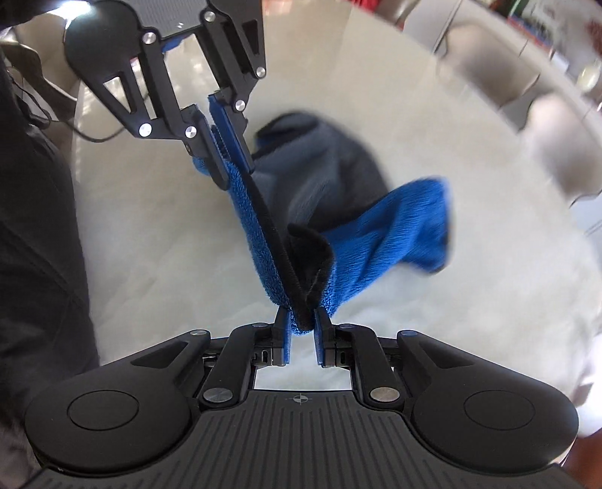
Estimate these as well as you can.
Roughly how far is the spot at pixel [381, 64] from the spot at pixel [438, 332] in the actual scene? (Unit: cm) 53.1 centimeters
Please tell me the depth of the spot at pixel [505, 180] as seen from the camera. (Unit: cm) 40.4 centimeters
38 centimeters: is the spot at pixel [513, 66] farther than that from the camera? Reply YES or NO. YES
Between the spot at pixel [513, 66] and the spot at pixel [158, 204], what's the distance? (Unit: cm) 130.4 centimeters
